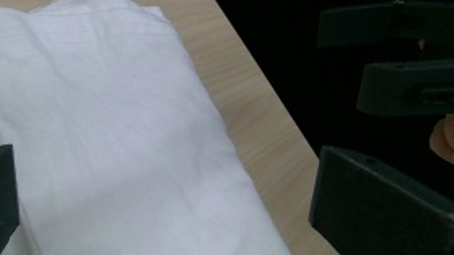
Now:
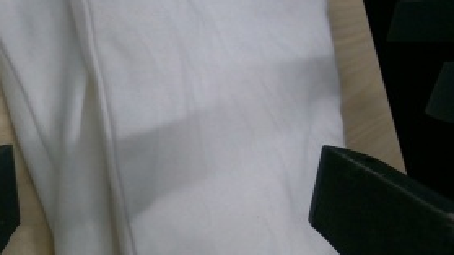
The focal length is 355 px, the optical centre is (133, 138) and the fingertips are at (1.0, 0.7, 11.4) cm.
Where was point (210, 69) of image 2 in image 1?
[94, 124]
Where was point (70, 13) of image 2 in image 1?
out of view
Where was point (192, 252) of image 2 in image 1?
out of view
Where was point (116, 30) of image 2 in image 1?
[5, 110]
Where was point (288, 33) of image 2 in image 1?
[159, 85]
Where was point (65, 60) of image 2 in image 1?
out of view
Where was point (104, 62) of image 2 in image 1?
[0, 132]
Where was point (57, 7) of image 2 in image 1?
out of view
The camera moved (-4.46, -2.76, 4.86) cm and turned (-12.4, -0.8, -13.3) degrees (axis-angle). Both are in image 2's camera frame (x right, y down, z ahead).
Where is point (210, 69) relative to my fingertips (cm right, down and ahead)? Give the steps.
Match in image 1: (94, 124)
Lens distortion: small
Without the rotation = (94, 124) rotated by (12.4, 0.8, 13.3) degrees = (111, 37)
Shift in x = 111 - 210 = -99 px
Pixels from centre = 111 - 133 = -22 px
Depth = (focal length * move right - pixels from centre * move ahead) / shift = (355 * (-4.46) - (-22) * 4.86) / (-99) = (-1583.3 - (-106.92)) / (-99) = -1476.38 / (-99) = 14.9 cm
Right of the camera = (x - centre x) * depth / focal length = (210 - 133) * 14.9 / 355 = 3.2 cm
Down from the camera = (y - centre y) * depth / focal length = (69 - 138) * 14.9 / 355 = -2.9 cm
Offset = (right, down, depth) - fingertips = (3.2, -2.9, 14.9) - (1.0, 0.7, 11.4) = (2.2, -3.6, 3.5) cm
Would closing now pinch that exact spot? no
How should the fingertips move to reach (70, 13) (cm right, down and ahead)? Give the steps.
Match in image 1: out of view, so can't triangulate
Estimated depth ≈ 11.7 cm
Right of the camera = (x - centre x) * depth / focal length = (70 - 133) * 11.7 / 355 = -2.1 cm
Down from the camera = (y - centre y) * depth / focal length = (13 - 138) * 11.7 / 355 = -4.1 cm
Offset = (right, down, depth) - fingertips = (-2.1, -4.1, 11.7) - (1.0, 0.7, 11.4) = (-3.1, -4.8, 0.3) cm
Would closing now pinch that exact spot? no
